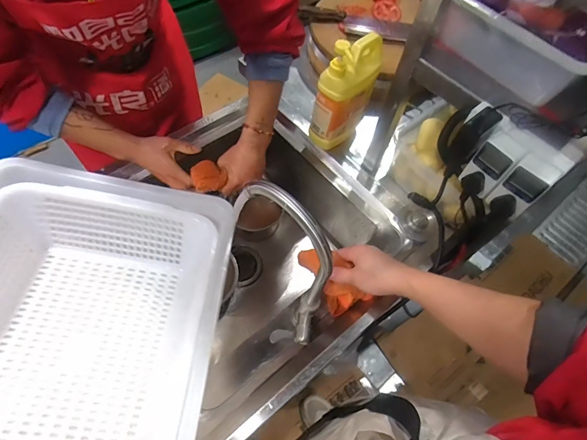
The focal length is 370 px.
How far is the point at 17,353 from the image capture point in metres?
0.55

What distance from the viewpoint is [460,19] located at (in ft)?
1.82

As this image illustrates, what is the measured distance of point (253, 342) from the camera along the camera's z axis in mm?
643

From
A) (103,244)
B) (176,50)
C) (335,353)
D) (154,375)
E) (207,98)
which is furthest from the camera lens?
(207,98)

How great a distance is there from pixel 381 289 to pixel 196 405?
28.6 cm

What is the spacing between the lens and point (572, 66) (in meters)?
0.46

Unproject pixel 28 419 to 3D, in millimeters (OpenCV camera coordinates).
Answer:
(-367, 276, 510)

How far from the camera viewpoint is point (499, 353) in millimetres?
433

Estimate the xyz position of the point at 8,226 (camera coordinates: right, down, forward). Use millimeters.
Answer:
(-445, 10, 576)

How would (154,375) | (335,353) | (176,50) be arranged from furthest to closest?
1. (176,50)
2. (154,375)
3. (335,353)

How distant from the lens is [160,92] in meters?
0.84

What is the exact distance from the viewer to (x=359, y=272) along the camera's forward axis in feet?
1.80

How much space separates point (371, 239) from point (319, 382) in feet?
2.66

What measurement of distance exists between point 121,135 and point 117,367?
406 mm

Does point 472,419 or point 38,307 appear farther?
point 38,307

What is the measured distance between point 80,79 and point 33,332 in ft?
1.59

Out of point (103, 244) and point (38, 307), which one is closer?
point (38, 307)

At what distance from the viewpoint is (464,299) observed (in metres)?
0.45

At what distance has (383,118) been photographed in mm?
720

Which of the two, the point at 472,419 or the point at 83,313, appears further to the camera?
the point at 83,313

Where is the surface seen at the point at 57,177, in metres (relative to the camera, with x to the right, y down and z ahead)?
(-0.382, -0.069, 0.598)

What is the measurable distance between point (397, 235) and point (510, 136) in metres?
0.32

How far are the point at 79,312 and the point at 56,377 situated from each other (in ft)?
0.34
